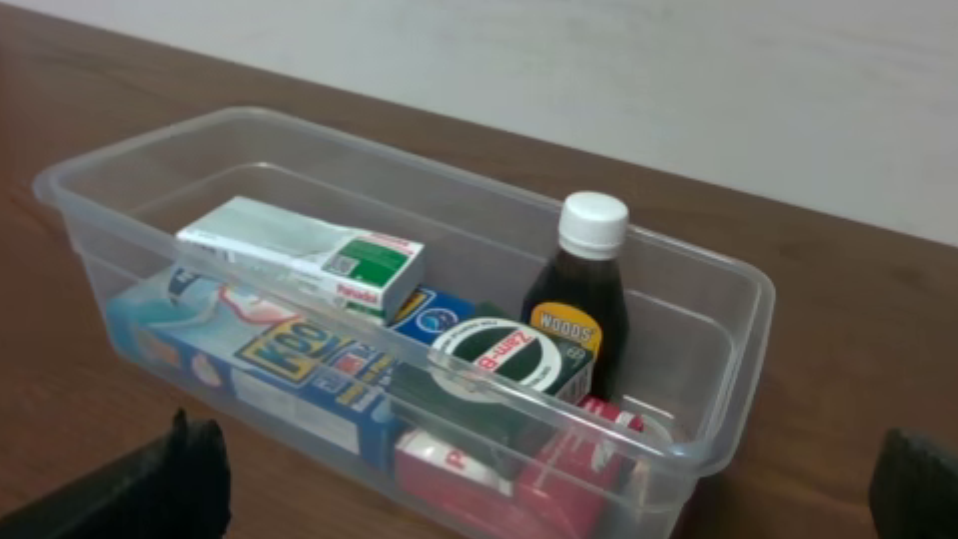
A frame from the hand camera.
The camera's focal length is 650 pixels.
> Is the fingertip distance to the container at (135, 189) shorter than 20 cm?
nope
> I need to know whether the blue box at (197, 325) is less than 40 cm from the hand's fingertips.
yep
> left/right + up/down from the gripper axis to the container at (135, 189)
left: 21.6 cm, down: 4.4 cm
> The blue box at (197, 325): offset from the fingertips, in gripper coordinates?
left: 17.1 cm, down: 9.6 cm, forward: 19.4 cm
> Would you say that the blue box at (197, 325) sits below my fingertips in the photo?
nope
